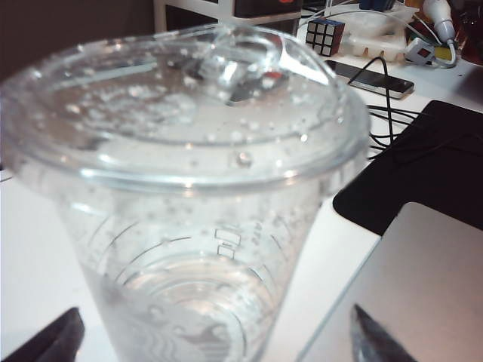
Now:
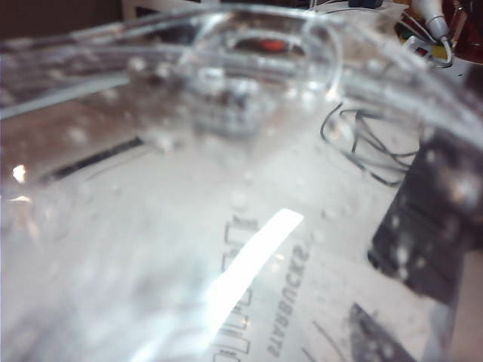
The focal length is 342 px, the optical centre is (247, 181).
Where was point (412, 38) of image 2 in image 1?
[417, 39]
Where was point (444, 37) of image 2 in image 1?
[450, 40]
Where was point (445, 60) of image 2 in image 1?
[449, 61]
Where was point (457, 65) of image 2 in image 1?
[460, 67]
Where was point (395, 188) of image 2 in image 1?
[369, 163]
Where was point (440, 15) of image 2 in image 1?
[448, 19]
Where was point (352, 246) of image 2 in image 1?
[323, 201]
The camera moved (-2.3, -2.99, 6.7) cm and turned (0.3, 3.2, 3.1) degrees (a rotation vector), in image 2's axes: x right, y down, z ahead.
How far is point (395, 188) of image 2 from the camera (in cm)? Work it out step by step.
Same point in image 1: (369, 163)
Lens distortion: small
Corrected for the turn = (369, 163) rotated by (-0.3, -3.2, -3.1) degrees = (347, 159)
Shift in x = 347 − 395 = -48 px
Pixels from centre = 347 − 247 = 100 px
Depth = (focal length × move right − pixels from centre × move ahead) ÷ shift = (342 × (-2.3) − 100 × 6.7) ÷ (-48) = (-786.6 − 670) ÷ (-48) = -1456.6 ÷ (-48) = 30.3 cm
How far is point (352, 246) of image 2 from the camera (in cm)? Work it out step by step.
Same point in image 1: (323, 201)
Lens distortion: small
Corrected for the turn = (323, 201) rotated by (-0.3, -3.2, -3.1) degrees = (304, 199)
Shift in x = 304 − 352 = -48 px
Pixels from centre = 304 − 247 = 57 px
Depth = (focal length × move right − pixels from centre × move ahead) ÷ shift = (342 × (-2.3) − 57 × 6.7) ÷ (-48) = (-786.6 − 381.9) ÷ (-48) = -1168.5 ÷ (-48) = 24.3 cm
